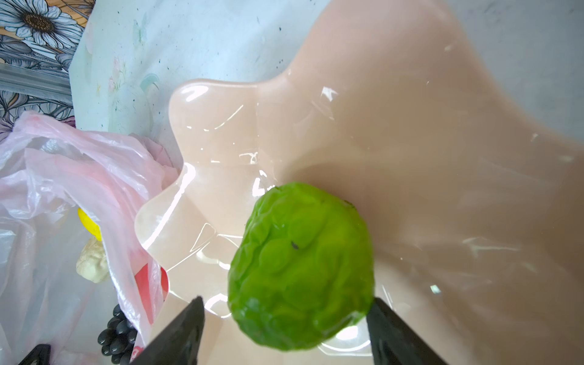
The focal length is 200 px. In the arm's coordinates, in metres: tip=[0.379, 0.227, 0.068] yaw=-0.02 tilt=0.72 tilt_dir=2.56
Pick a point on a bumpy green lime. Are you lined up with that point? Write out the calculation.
Bumpy green lime: at (305, 298)
Spot straight below the gripper: (283, 310)
Error right in the picture ~ 0.016 m
Error up in the picture ~ 0.015 m
Picture right, in the arm's axes = (cos(yaw), sin(yaw)) = (cos(-0.02), sin(-0.02)) = (1.000, -0.020)
Picture up, in the arm's axes = (-sin(yaw), cos(yaw)) = (0.020, 1.000)
Move = error right * picture right + error up * picture up = 0.016 * (1.000, -0.020) + 0.015 * (0.020, 1.000) = (0.016, 0.015) m
New position = tip + move = (0.379, 0.227) + (0.016, 0.015) = (0.395, 0.242) m
Distance to move = sqrt(0.016**2 + 0.015**2) = 0.022 m
Lined up (within 0.02 m)? 0.022 >= 0.02, so no
